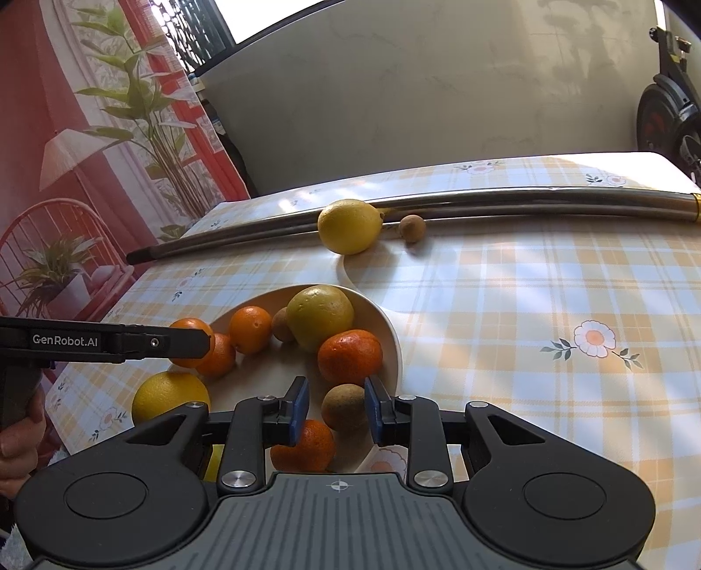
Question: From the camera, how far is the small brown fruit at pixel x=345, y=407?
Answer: 161 mm.

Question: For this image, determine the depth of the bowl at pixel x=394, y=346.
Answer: 188 mm.

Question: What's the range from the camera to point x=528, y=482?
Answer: 50 mm.

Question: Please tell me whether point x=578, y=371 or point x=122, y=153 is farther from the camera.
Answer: Point x=122, y=153.

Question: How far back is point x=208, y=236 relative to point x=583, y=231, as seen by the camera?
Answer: 259 mm.

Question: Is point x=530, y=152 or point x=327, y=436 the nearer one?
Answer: Point x=327, y=436.

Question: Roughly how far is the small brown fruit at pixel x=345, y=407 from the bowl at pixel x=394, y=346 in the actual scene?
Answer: 49 mm.

